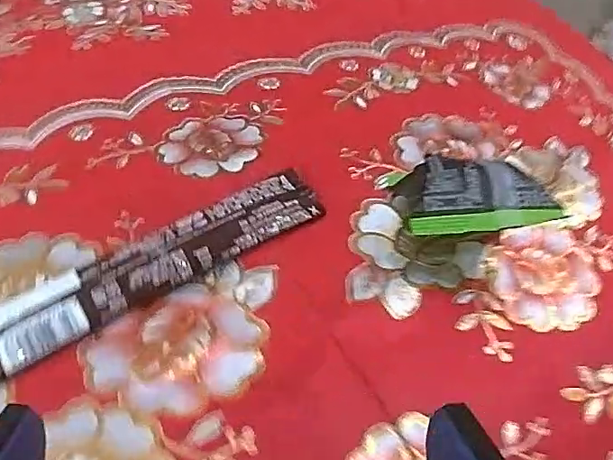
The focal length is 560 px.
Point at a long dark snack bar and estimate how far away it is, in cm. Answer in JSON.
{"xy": [141, 272], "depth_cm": 19.3}
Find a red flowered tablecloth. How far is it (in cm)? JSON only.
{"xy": [313, 365], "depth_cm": 18.5}
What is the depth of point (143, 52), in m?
0.292
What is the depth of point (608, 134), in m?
0.278
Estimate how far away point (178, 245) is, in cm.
20.1
